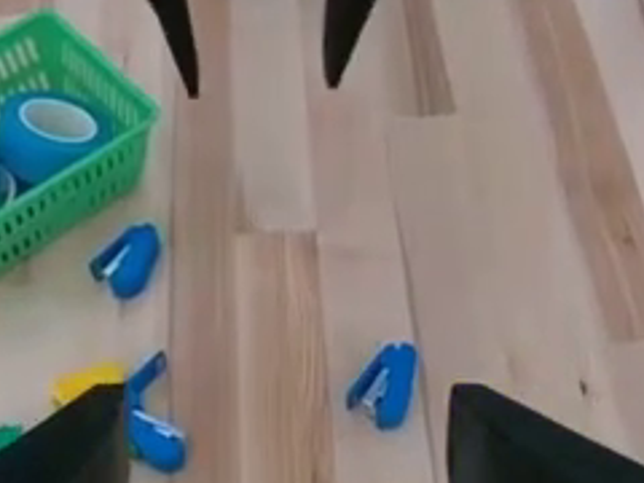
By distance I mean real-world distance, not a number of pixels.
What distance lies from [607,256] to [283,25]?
9.62 inches

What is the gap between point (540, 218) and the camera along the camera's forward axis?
48.7 cm

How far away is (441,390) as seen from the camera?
426mm

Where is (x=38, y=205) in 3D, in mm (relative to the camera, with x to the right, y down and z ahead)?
(-144, -18, 428)

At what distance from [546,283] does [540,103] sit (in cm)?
12.5

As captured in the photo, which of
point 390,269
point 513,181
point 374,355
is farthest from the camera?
point 513,181

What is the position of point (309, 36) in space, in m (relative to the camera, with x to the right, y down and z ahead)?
(-0.009, -0.130, 0.560)

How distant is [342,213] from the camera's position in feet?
1.58

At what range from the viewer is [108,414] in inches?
3.62

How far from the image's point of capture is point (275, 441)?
0.41 meters

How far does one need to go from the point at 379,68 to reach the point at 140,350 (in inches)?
9.24

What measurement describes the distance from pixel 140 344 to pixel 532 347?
194 mm

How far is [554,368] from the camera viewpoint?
43.6 centimetres

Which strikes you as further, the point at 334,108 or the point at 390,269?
the point at 334,108

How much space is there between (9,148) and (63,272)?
72 millimetres

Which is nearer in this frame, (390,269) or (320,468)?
(320,468)

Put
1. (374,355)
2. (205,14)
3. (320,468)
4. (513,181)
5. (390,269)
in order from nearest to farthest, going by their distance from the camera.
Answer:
(320,468), (374,355), (390,269), (513,181), (205,14)

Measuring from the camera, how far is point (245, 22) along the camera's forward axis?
56.5 cm

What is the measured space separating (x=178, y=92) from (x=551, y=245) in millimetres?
234

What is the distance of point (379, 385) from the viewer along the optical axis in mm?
412

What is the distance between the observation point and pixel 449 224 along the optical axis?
0.48m

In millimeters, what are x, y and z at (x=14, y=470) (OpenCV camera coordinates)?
(-28, 21, 76)

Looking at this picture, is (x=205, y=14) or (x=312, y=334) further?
(x=205, y=14)
